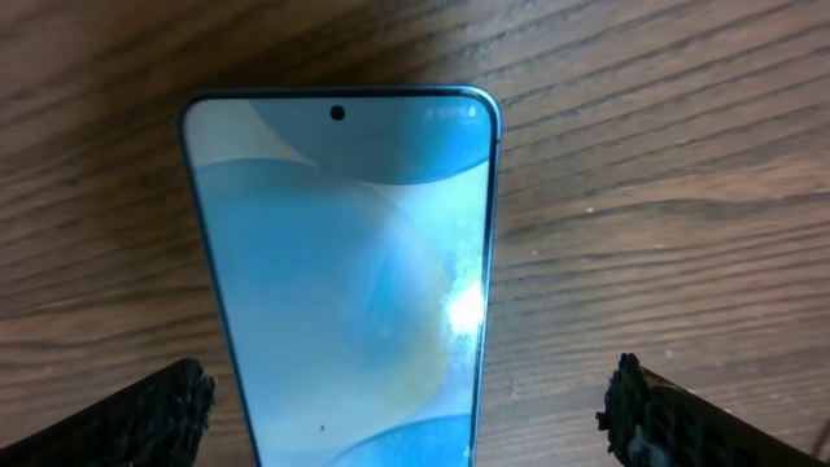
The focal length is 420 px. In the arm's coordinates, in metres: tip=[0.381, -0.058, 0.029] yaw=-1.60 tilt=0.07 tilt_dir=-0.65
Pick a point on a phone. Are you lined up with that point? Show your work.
Phone: at (344, 174)
Going straight down, the gripper lands at: (409, 322)
Error right in the picture ~ -0.016 m
Error up in the picture ~ 0.043 m
Picture right, in the arm's axes = (cos(yaw), sin(yaw)) = (cos(-1.60), sin(-1.60)) = (-0.029, -1.000)
Picture up, in the arm's axes = (-sin(yaw), cos(yaw)) = (1.000, -0.029)
Move = error right * picture right + error up * picture up = -0.016 * (-0.029, -1.000) + 0.043 * (1.000, -0.029) = (0.043, 0.015) m
Goal = tip + move = (0.381, -0.058) + (0.043, 0.015) = (0.424, -0.043) m
Length of the move = sqrt(0.043**2 + 0.015**2) = 0.046 m
Lined up (within 0.02 m)? 0.046 >= 0.02, so no
